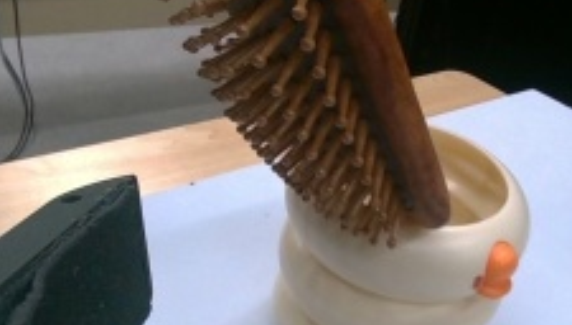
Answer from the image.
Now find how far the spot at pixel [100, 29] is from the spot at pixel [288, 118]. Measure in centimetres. Somewhere around 148.0 centimetres.
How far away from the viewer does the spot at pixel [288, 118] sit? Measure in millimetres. Roughly 120 millimetres.
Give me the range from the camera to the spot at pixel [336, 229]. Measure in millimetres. It's about 194 millimetres away.
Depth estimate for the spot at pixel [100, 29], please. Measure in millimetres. The depth is 1486 millimetres.
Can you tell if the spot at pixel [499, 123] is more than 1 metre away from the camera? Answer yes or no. no
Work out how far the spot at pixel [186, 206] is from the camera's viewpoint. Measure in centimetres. About 34.8 centimetres from the camera.
